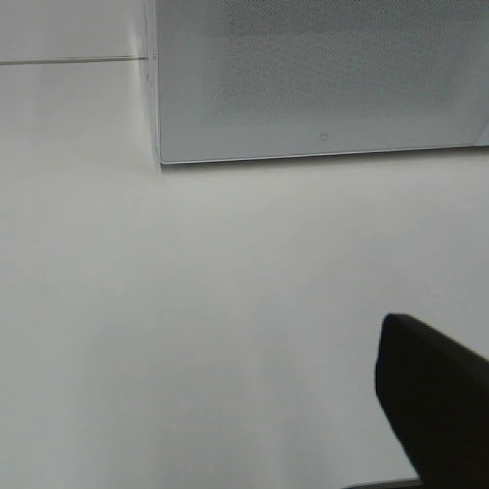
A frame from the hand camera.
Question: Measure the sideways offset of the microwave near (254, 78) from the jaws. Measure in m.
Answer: right by 0.070 metres

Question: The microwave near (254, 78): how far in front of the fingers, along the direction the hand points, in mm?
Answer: about 343 millimetres

